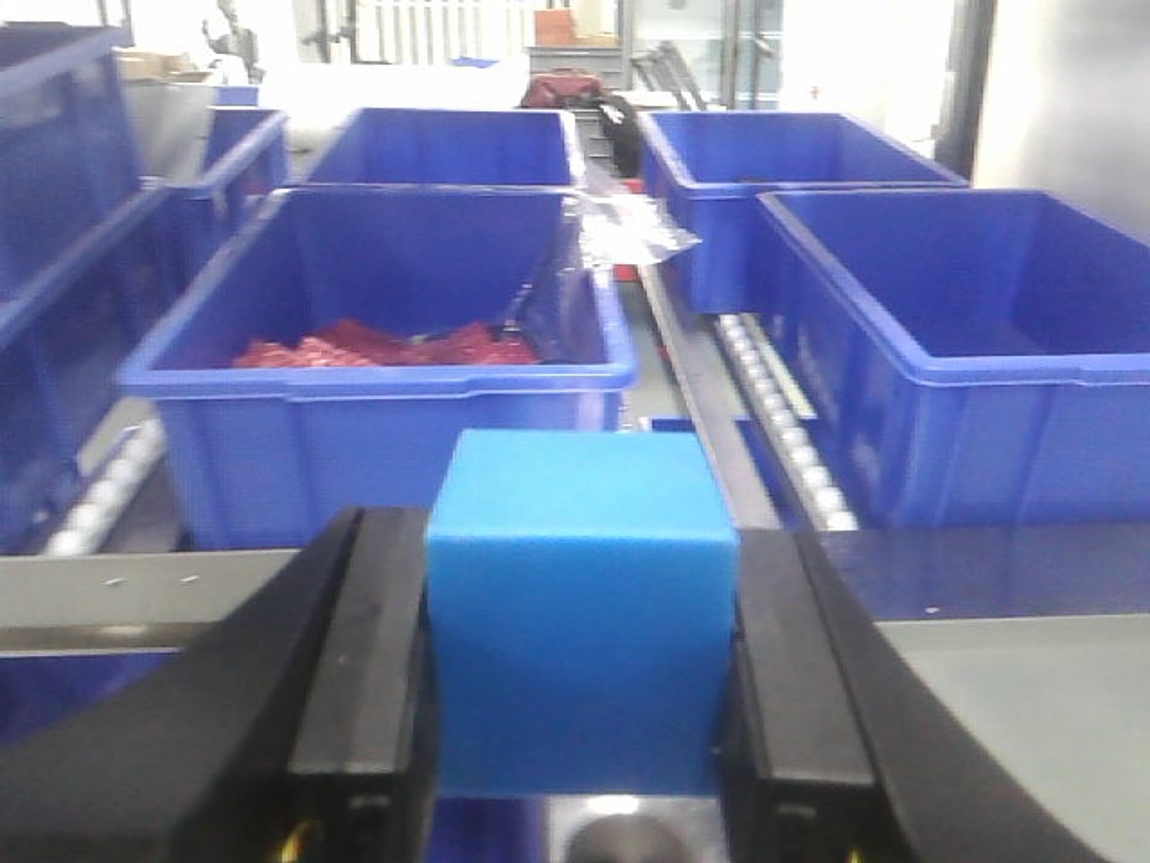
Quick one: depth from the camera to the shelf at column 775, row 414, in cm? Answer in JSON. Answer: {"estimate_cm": 90.6}
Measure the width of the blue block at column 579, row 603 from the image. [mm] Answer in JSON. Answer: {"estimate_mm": 33}
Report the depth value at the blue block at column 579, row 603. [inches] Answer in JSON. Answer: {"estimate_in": 3.8}
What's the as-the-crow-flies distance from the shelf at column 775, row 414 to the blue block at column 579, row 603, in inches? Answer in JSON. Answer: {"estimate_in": 33.0}
